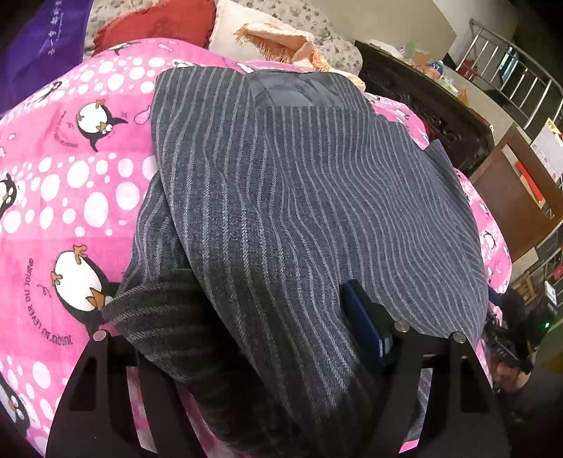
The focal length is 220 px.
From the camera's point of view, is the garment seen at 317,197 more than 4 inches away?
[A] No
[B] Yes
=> [B] Yes
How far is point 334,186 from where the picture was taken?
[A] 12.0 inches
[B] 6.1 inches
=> [B] 6.1 inches
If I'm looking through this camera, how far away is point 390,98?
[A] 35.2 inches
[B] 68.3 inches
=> [A] 35.2 inches
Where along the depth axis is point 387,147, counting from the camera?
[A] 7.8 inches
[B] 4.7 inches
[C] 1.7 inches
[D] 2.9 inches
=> [A] 7.8 inches
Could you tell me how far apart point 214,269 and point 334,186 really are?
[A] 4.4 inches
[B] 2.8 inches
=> [A] 4.4 inches
